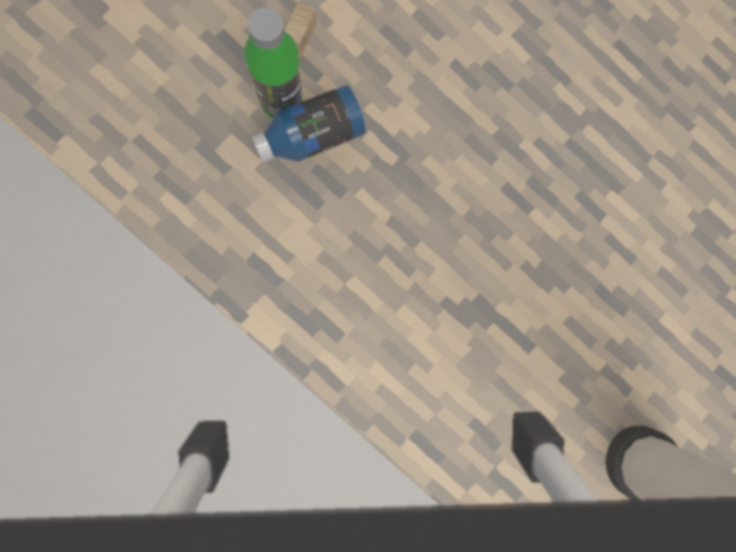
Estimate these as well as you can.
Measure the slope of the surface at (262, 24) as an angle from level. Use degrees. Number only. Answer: 0
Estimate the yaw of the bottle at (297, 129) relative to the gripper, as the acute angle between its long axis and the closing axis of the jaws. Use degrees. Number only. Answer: 23
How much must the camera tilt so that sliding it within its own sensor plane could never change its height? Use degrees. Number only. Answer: 6
